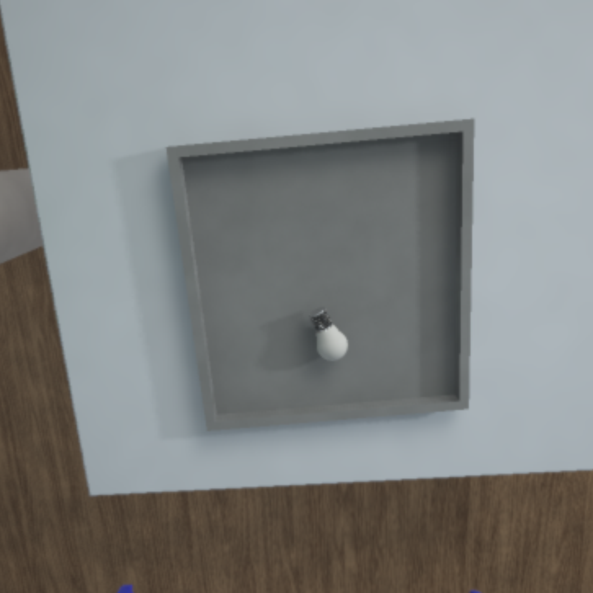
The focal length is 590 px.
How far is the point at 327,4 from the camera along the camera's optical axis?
40.1cm

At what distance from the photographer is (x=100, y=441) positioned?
18.54 inches

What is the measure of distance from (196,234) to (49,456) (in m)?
0.900

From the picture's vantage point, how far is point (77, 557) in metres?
1.197

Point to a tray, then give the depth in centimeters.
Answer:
[335, 252], 43.7 centimeters

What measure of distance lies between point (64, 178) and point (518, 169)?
322 mm

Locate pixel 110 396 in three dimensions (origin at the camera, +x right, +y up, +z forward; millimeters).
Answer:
(-149, -80, 461)

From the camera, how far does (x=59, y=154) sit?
417mm

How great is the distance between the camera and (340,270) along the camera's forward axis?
1.445ft

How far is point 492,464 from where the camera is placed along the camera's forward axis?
488 millimetres

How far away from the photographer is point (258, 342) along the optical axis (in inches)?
17.78

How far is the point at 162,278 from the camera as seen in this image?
44.0cm

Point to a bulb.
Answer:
(327, 335)

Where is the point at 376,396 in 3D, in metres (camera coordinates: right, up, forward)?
(0.064, -0.080, 0.466)
